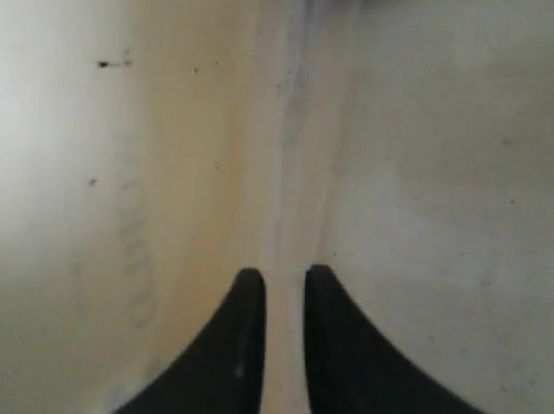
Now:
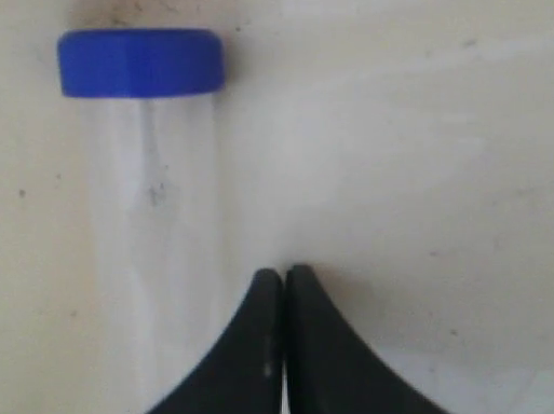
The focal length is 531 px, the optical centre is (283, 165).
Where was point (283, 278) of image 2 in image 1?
on the gripper
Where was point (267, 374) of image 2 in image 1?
on the gripper
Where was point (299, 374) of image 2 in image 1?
on the gripper
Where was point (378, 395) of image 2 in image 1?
on the gripper
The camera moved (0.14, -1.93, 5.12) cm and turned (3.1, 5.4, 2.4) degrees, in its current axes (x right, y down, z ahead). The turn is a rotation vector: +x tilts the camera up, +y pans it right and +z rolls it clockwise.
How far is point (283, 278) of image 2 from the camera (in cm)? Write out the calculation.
In image 1: it moves with the camera, so can't triangulate
Depth: about 11.4 cm
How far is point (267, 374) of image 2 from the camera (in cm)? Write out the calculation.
In image 1: it moves with the camera, so can't triangulate
Depth: about 7.6 cm
